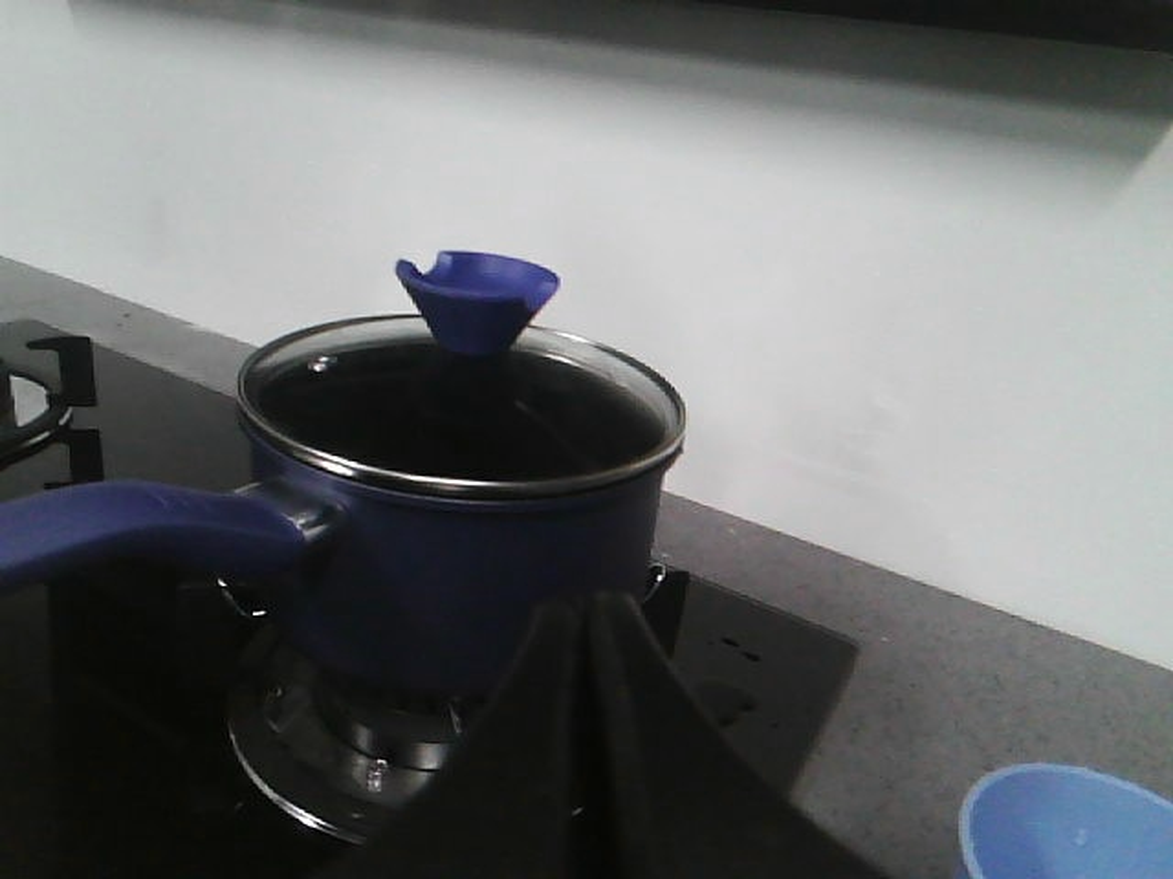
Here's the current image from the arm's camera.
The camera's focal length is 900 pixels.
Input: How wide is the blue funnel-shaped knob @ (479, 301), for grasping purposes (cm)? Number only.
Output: 4.6
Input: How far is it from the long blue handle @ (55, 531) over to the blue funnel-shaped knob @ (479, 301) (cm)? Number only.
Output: 14.8
